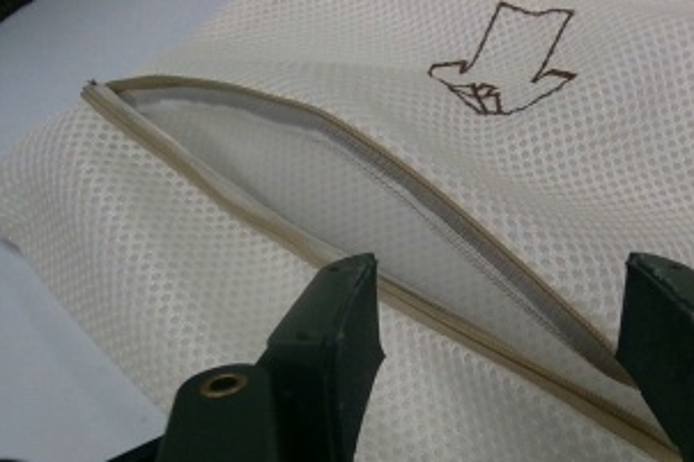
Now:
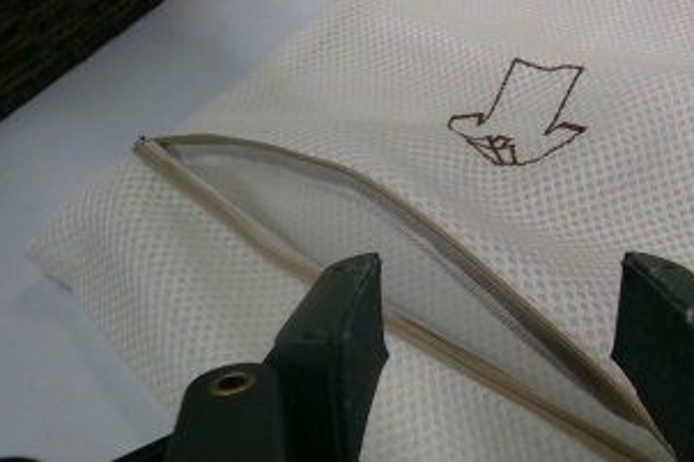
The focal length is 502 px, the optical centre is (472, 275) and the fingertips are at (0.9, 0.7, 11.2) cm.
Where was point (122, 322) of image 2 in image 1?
[75, 282]
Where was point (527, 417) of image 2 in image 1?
[511, 378]
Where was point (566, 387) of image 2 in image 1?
[553, 347]
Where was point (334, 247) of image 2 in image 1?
[306, 201]
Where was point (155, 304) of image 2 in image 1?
[109, 262]
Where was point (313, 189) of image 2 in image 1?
[281, 135]
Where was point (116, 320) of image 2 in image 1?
[67, 280]
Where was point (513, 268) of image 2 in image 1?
[497, 217]
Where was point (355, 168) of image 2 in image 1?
[324, 109]
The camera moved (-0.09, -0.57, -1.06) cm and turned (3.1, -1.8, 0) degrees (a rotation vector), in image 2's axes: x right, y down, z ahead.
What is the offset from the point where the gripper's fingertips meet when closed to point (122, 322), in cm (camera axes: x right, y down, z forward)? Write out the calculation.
Same point in image 1: (75, 282)
Lens distortion: small
Corrected for the turn = (75, 282) rotated by (-3.1, 1.8, 0) degrees = (99, 309)
Disparity in x = 99 - 122 = -23 px
Pixels from centre = 99 - 472 = -373 px
Depth = (focal length × move right - pixels from centre × move ahead) / disparity = (502 × (-0.09) - (-373) × (-1.06)) / (-23) = (-45.18 - 395.38) / (-23) = -440.56 / (-23) = 19.2 cm
Right of the camera ≈ -13.6 cm
Down from the camera ≈ 1.8 cm
From the fingertips = (right, down, depth) - fingertips = (-13.6, 1.8, 19.2) - (0.9, 0.7, 11.2) = (-14.5, 1.1, 8.0) cm
Between the fingers? no
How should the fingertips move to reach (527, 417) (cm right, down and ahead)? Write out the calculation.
Same point in image 1: (511, 378)
Lens distortion: small
Corrected for the turn = (511, 378) rotated by (-3.1, 1.8, 0) degrees = (528, 407)
Disparity in y = 407 - 417 = -10 px
Pixels from centre = 407 - 275 = 132 px
Depth = (focal length × move down - pixels from centre × move ahead) / disparity = (502 × (-0.57) - 132 × (-1.06)) / (-10) = (-286.14 - (-139.92)) / (-10) = -146.22 / (-10) = 14.6 cm
Right of the camera = (x - centre x) × depth / focal length = (527 - 472) × 14.6 / 502 = 1.6 cm
Down from the camera = (y - centre y) × depth / focal length = (417 - 275) × 14.6 / 502 = 4.1 cm
From the fingertips = (right, down, depth) - fingertips = (1.6, 4.1, 14.6) - (0.9, 0.7, 11.2) = (0.7, 3.4, 3.4) cm
Between the fingers? no
